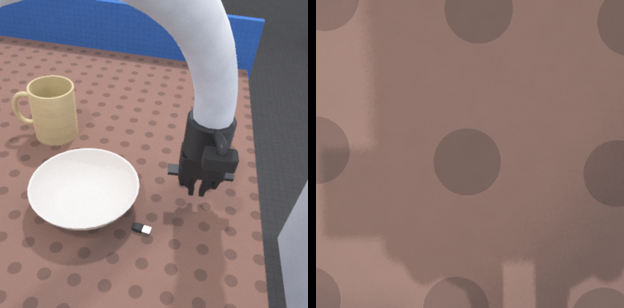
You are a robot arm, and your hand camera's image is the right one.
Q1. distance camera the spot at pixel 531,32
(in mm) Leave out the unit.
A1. 138

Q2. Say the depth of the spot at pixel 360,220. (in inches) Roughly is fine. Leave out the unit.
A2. 6

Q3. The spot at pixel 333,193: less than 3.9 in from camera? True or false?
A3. False.

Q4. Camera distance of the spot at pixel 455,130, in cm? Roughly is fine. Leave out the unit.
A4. 14

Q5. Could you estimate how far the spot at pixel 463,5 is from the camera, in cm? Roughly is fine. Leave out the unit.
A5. 14

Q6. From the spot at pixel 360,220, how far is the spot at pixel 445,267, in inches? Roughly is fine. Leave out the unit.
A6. 1

